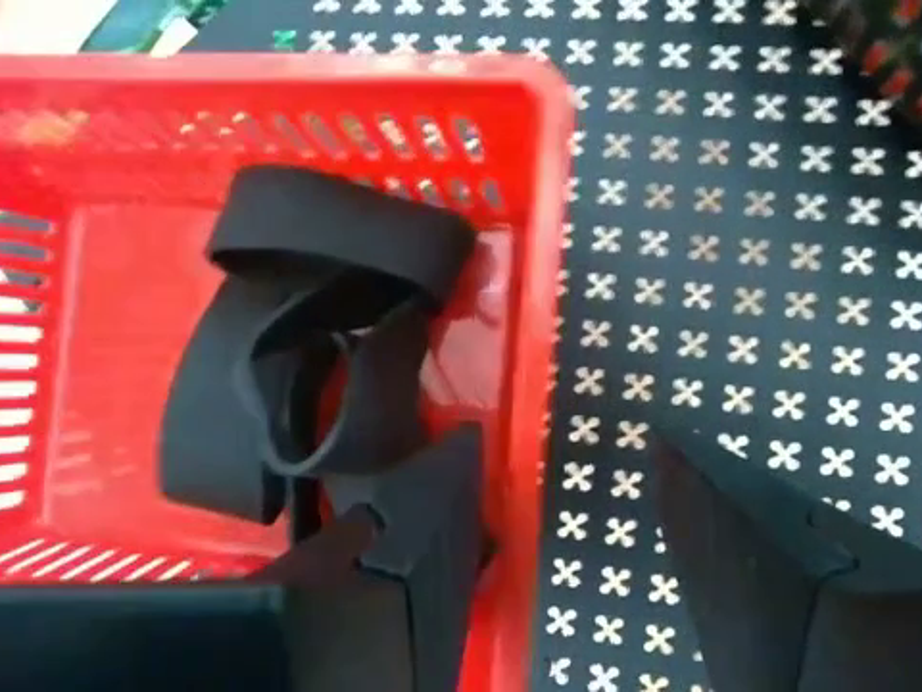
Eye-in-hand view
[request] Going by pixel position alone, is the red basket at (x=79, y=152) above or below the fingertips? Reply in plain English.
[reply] In the image, the red basket at (x=79, y=152) is above the fingertips.
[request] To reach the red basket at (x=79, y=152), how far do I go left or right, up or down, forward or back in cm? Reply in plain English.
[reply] The fingertips need to go 10.5 centimeters left, 4.7 centimeters up and 4.4 centimeters forward.
